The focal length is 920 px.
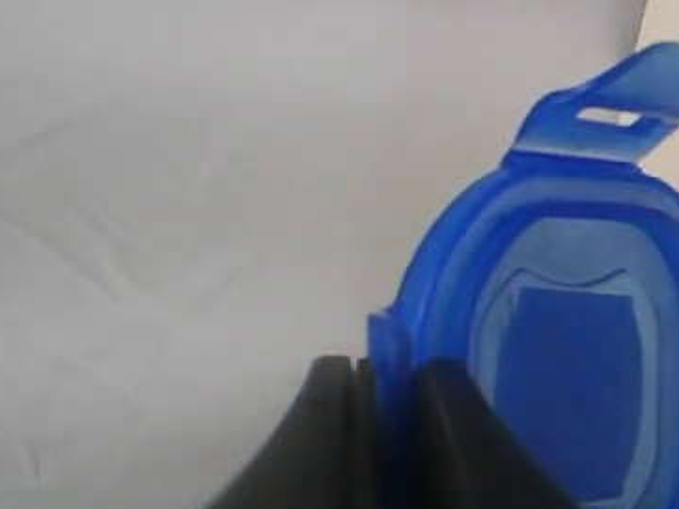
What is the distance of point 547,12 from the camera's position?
1.462ft

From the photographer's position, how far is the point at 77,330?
41.1cm

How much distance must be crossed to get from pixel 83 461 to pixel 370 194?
178 millimetres

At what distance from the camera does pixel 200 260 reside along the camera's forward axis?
42.0 cm

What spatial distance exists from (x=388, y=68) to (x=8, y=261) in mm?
186

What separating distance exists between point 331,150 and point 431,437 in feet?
1.095

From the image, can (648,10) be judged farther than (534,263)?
Yes

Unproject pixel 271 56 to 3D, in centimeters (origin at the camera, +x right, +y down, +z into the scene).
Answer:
(-3.0, -8.7, 40.6)

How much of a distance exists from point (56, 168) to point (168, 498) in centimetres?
16.4

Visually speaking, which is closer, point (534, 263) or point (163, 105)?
point (534, 263)

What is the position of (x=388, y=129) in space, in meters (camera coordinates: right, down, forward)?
(0.023, -0.059, 0.434)

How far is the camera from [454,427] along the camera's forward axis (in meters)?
0.098

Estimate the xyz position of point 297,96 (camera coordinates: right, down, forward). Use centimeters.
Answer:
(-1.9, -7.2, 41.5)

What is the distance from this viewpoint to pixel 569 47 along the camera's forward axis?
456 mm

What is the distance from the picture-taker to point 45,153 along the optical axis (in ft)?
1.274

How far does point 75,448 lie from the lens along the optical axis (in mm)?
424

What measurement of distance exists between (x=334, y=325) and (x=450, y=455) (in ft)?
1.183

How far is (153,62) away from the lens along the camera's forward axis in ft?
1.285

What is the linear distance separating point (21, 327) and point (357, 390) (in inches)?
12.65

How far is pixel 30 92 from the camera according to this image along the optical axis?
38.1cm
